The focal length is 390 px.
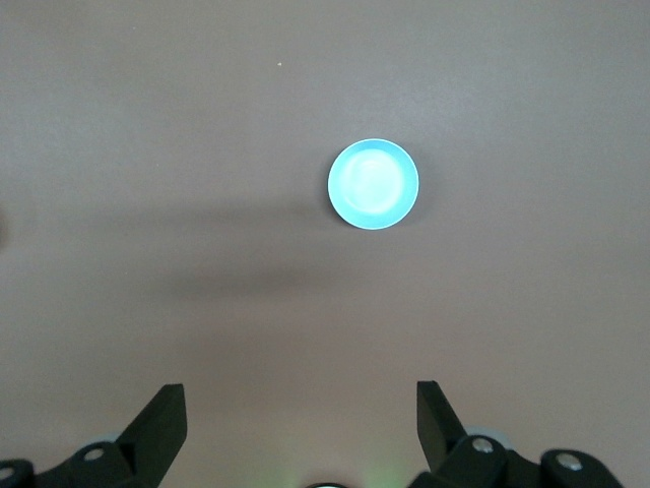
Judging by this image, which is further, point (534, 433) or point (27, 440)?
point (27, 440)

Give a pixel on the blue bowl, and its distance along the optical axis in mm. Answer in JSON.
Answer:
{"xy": [373, 184], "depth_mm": 558}

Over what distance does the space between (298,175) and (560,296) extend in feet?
1.407

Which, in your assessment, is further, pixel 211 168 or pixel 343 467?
pixel 343 467

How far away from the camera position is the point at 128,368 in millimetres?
651

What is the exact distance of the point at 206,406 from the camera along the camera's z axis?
0.661m

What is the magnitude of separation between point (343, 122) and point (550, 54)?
0.927ft

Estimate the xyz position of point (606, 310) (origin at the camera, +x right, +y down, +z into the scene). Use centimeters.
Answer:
(42.0, 9.8, 58.5)

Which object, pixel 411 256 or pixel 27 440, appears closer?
pixel 411 256

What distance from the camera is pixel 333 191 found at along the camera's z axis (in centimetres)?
55.3

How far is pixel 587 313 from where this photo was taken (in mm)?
588

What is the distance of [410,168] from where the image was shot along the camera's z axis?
53.5 cm

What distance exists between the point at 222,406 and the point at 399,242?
0.402 m

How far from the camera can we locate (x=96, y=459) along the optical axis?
10.1cm

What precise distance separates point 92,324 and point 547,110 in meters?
0.754

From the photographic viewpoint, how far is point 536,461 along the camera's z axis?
62.6 cm

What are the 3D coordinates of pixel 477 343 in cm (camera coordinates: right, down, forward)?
(23.4, 15.2, 60.9)

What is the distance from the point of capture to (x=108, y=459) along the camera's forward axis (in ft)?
0.333
